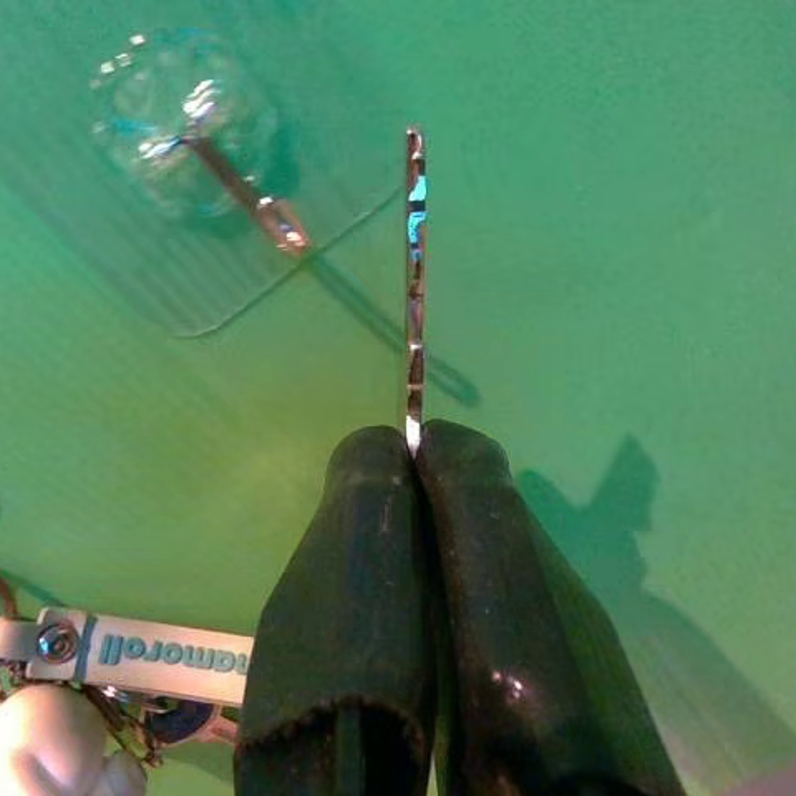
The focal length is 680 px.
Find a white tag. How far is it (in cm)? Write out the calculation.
Position in the image: (160, 659)
Opposite edges: (135, 691), (144, 622)
Size in the image = √((144 − 135)² + (691 − 622)²) = 70 px
Actual size ≈ 1.4 cm
Distance from the camera = focal length × actual size ÷ size in the image = 680 × 1.4 ÷ 70 = 13.6 cm
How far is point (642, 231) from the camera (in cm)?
12.4
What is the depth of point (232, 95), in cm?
10.0
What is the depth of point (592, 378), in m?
0.143
